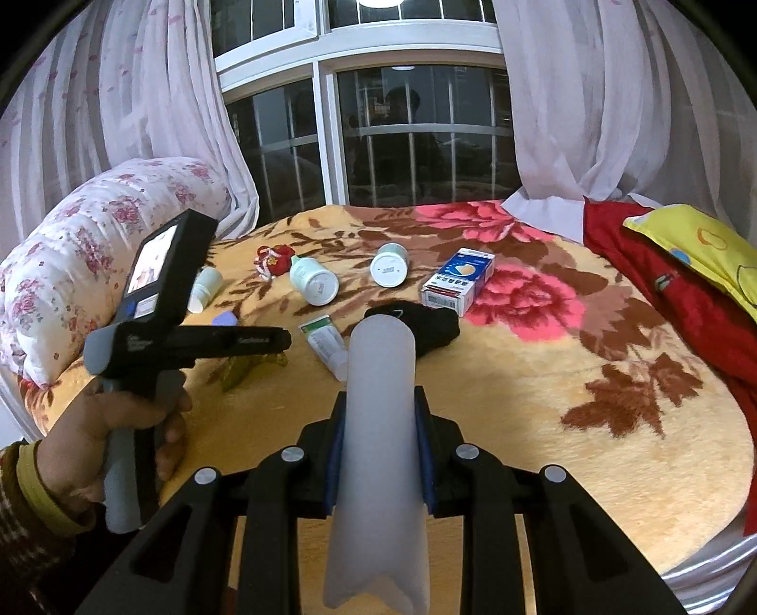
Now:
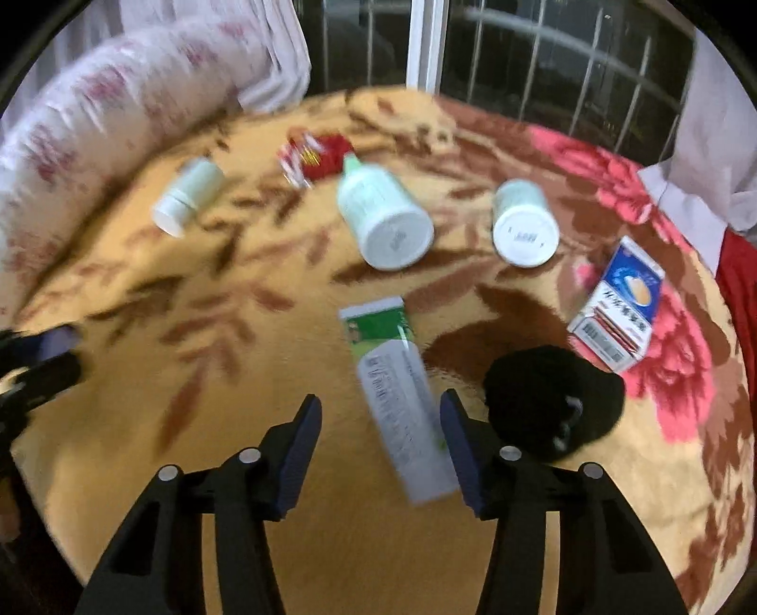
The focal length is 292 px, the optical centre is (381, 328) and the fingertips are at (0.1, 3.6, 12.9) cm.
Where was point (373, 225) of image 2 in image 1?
[306, 282]
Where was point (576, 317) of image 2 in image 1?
[421, 295]
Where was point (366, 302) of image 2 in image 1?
[310, 320]
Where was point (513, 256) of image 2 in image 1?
[385, 282]
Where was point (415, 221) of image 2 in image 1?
[326, 276]
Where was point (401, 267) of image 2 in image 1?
[327, 302]
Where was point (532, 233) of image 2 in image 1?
[391, 267]
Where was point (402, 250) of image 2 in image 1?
[324, 292]
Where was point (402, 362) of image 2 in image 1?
[327, 331]
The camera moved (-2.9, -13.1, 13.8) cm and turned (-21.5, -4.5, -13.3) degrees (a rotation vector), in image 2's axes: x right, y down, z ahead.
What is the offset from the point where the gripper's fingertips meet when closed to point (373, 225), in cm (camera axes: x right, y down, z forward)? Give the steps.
Same point in image 1: (306, 282)
Lens distortion: small
With the camera's turn undone = (306, 282) rotated by (21.5, 4.5, 13.3) degrees = (349, 142)
Parallax in y = 142 − 225 = -83 px
Pixels from centre = 142 − 328 = -186 px
Depth = (focal length × move down − pixels from centre × move ahead) ÷ parallax = (292 × (-13.1) − (-186) × 13.8) ÷ (-83) = (-3825.2 − (-2566.8)) ÷ (-83) = -1258.4 ÷ (-83) = 15.2 cm
Right of the camera ≈ -0.4 cm
Down from the camera ≈ -5.6 cm
Offset = (right, down, depth) − fingertips = (-0.4, -5.6, 15.2) − (0.1, 3.6, 12.9) = (-0.5, -9.2, 2.3) cm
Between the fingers? no
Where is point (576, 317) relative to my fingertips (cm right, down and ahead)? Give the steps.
Same point in image 1: (421, 295)
Lens distortion: noticeable, but triangulation still works here
With the camera's turn undone = (421, 295) rotated by (21.5, 4.5, 13.3) degrees = (472, 188)
Parallax in y = 188 − 317 = -129 px
Pixels from centre = 188 − 328 = -140 px
Depth = (focal length × move down − pixels from centre × move ahead) ÷ parallax = (292 × (-13.1) − (-140) × 13.8) ÷ (-129) = (-3825.2 − (-1932)) ÷ (-129) = -1893.2 ÷ (-129) = 14.7 cm
Right of the camera ≈ 11.8 cm
Down from the camera ≈ -0.6 cm
Offset = (right, down, depth) − fingertips = (11.8, -0.6, 14.7) − (0.1, 3.6, 12.9) = (11.7, -4.2, 1.8) cm
Between the fingers? no
